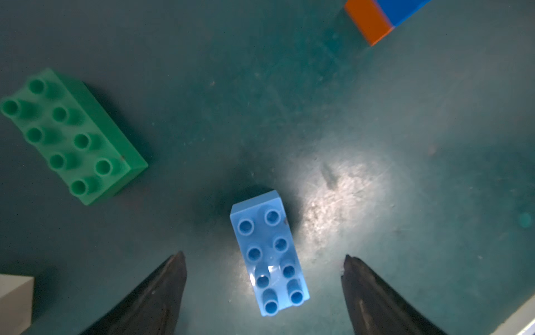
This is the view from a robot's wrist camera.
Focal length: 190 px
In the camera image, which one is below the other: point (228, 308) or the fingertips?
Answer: point (228, 308)
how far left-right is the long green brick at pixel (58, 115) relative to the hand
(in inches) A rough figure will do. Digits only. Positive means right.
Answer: -4
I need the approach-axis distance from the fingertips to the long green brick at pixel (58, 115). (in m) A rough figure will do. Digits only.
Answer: 0.03
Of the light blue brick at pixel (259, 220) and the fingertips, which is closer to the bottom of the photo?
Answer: the fingertips
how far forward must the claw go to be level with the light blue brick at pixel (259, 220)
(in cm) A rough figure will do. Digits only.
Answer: 2
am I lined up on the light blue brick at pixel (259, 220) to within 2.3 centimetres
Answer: yes
